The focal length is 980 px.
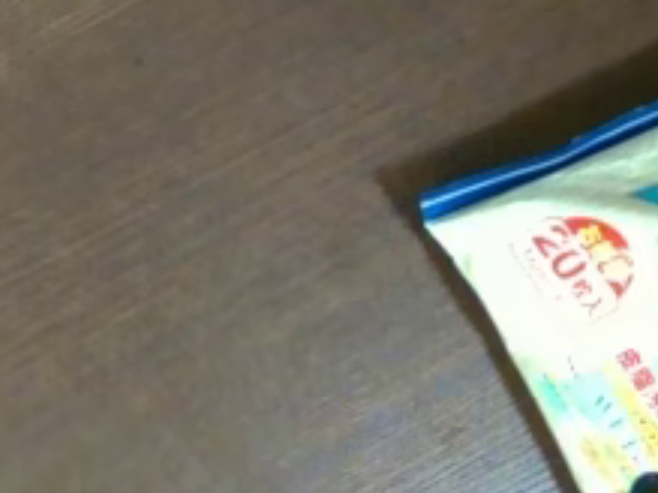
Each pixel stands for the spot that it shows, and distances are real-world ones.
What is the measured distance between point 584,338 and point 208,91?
0.164m

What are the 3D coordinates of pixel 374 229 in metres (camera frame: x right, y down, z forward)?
(0.015, -0.007, 0.388)

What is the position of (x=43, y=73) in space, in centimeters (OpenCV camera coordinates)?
(-11.2, -6.8, 36.7)

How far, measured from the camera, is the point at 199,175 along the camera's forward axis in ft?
1.234

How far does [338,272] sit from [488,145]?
0.079 m

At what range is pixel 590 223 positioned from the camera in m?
0.375

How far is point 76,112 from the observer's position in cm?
36.9

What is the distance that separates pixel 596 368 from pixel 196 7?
0.653 feet

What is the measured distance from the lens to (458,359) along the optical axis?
38.9cm

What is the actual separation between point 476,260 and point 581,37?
0.109m

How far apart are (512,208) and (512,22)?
0.084m

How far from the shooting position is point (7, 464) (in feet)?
1.150

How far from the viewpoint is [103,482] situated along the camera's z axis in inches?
14.06

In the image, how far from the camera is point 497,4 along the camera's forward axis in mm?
408

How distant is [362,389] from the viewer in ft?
1.248

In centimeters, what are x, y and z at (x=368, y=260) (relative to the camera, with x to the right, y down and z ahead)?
(1.3, 0.5, 38.6)

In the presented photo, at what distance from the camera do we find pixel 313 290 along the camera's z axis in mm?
381

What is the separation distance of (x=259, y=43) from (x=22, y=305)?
139 millimetres
